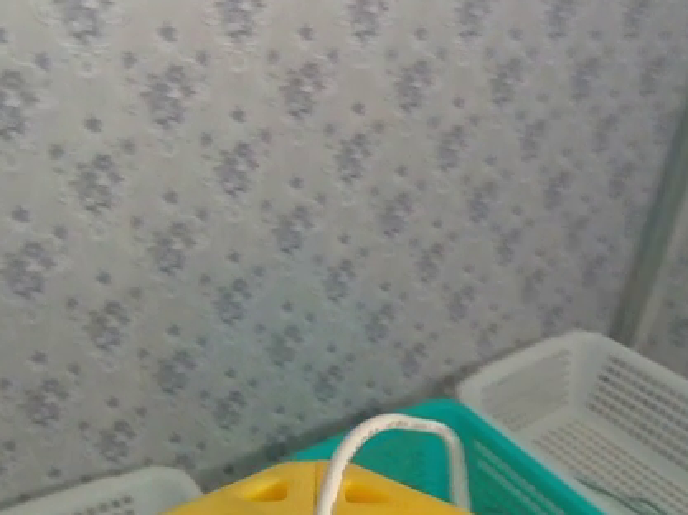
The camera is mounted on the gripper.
From the lens, the point at [642, 464] is about seventy-nine centimetres away.
The 3D distance between the point at [494, 154] and the point at [642, 464] comes to forty-two centimetres.
The distance from the camera to the point at [48, 476] is fifty-eight centimetres.
